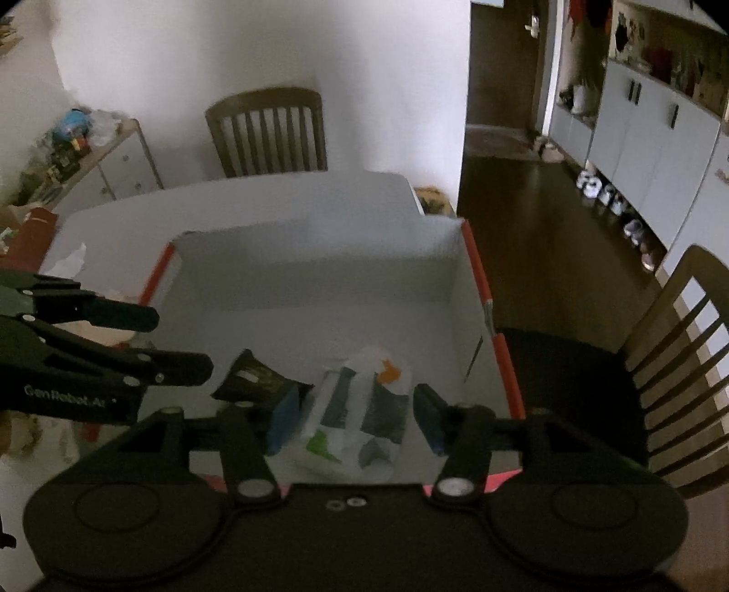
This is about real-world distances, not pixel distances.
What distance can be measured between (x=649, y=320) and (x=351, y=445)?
0.711 meters

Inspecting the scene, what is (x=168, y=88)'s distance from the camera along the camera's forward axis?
0.931 meters

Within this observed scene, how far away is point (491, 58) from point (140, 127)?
2490mm

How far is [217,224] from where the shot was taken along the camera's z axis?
0.486 meters

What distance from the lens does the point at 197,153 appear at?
46.05 inches

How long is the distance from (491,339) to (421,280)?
133mm

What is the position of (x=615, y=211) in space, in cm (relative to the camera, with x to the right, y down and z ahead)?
(166.5, -64.7, 166.6)

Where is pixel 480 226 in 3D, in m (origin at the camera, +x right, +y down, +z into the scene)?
(0.628, -0.436, 1.644)

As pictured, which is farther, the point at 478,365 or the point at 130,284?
the point at 130,284

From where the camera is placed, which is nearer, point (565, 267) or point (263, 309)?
point (263, 309)

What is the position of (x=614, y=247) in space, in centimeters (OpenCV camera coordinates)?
(146.5, -36.2, 151.1)

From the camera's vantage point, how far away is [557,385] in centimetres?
60.4

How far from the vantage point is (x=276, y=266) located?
0.318 metres

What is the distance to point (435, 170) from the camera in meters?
1.259

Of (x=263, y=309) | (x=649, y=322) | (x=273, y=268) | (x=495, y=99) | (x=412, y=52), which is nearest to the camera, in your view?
(x=273, y=268)

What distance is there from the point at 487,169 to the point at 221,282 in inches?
85.99

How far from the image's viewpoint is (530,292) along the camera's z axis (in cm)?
134.8

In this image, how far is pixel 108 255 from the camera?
0.472m

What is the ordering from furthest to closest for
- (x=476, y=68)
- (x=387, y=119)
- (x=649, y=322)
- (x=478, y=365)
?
(x=476, y=68)
(x=387, y=119)
(x=649, y=322)
(x=478, y=365)

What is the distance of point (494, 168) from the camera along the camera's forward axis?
2.039m

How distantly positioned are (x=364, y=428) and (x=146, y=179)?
55.76 inches

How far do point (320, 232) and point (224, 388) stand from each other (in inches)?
6.29
